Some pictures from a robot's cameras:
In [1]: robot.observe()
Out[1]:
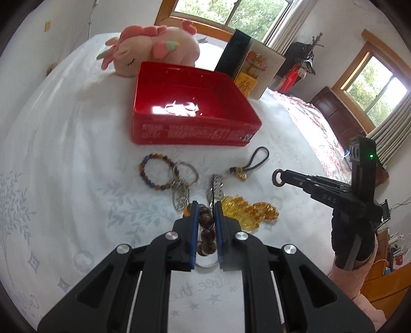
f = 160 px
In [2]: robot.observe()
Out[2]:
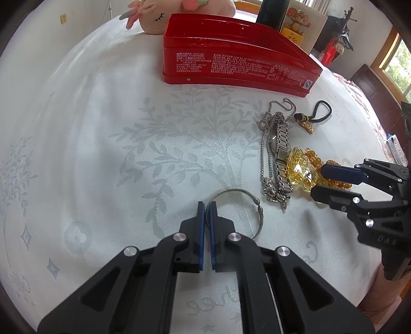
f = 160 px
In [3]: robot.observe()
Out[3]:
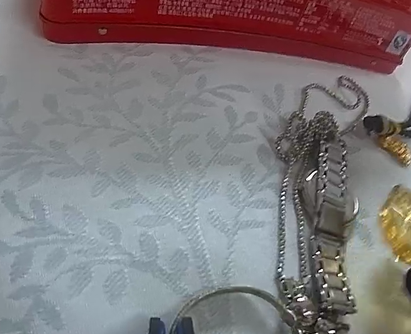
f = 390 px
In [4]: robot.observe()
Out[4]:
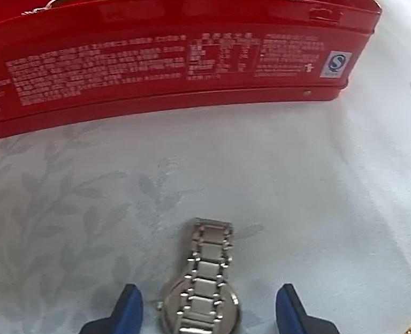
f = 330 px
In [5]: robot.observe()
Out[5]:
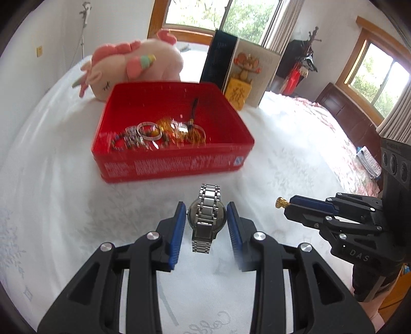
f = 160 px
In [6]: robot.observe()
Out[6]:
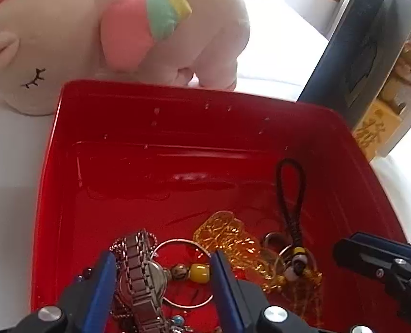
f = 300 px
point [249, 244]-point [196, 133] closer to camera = point [249, 244]
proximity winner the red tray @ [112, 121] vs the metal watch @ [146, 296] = metal watch
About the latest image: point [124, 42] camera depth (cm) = 20
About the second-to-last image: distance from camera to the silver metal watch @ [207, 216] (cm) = 11
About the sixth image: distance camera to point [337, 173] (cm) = 27
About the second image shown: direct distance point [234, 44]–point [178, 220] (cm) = 20
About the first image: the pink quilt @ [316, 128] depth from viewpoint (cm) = 168
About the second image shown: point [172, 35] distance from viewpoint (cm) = 27
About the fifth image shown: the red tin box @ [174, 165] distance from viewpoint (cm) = 23
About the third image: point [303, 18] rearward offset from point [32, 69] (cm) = 4
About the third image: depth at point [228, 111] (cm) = 19
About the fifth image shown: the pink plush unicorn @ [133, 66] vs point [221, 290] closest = point [221, 290]
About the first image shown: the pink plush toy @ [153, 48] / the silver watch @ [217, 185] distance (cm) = 37
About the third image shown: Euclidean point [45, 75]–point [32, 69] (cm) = 1
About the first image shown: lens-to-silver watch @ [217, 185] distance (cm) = 26
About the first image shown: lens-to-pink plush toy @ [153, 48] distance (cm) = 30
